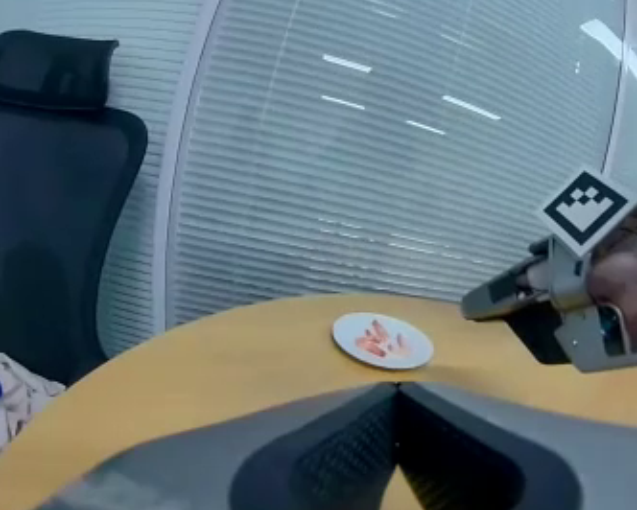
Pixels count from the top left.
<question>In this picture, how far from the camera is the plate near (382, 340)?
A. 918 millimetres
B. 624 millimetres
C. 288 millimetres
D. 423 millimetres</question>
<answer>D.</answer>
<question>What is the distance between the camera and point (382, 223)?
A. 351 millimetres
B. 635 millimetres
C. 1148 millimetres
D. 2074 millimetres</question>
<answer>B.</answer>
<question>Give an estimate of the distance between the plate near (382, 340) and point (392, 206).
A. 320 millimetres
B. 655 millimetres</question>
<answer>A.</answer>
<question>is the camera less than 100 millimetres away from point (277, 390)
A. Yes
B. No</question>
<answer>B.</answer>
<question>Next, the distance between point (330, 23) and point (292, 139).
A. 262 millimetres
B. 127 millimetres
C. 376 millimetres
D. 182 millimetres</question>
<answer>A.</answer>
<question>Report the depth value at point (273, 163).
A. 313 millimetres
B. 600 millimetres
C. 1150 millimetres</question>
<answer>B.</answer>
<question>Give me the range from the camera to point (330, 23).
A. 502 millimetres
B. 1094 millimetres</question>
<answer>A.</answer>
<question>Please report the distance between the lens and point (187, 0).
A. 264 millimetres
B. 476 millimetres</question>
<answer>B.</answer>
